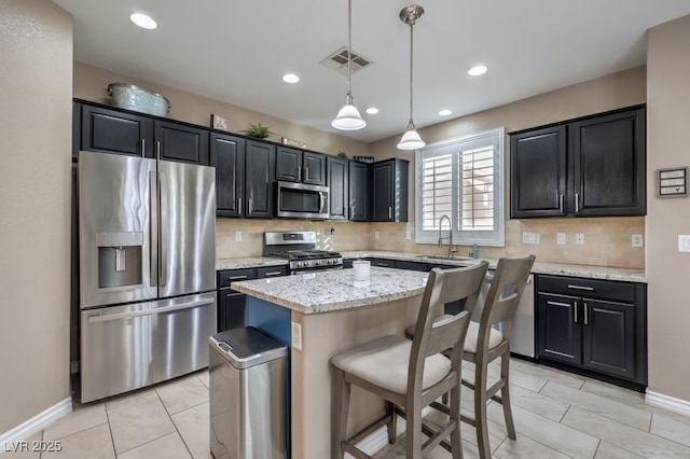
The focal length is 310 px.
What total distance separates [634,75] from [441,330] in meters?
3.43

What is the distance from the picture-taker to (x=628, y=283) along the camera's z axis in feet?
8.35

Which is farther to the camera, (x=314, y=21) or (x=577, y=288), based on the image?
(x=577, y=288)

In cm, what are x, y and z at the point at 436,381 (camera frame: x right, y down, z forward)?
(41, 68, 140)

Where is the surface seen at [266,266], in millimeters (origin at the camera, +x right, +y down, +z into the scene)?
(-869, 414, 3484)

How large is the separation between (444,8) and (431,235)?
2.99 m

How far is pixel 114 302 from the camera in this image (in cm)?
245

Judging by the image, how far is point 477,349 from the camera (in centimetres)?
171

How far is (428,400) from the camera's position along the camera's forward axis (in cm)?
134

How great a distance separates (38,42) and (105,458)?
2.69m

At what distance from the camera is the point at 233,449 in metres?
1.54

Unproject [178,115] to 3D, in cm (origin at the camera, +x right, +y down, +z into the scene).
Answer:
(-184, -125, 345)

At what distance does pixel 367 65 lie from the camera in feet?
9.70

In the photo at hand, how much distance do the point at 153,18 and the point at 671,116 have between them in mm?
3952

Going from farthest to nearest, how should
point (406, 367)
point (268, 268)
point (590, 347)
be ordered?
point (268, 268), point (590, 347), point (406, 367)

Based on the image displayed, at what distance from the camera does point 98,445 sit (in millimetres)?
1917

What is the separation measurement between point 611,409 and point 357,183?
381 cm

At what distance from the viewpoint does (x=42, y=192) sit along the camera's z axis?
6.98ft

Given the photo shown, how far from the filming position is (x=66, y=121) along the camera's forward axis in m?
2.28

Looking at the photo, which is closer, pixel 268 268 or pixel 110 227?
pixel 110 227

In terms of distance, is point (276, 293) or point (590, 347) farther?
point (590, 347)

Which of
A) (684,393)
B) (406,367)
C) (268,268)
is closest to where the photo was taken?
(406,367)

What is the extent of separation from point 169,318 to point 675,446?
144 inches
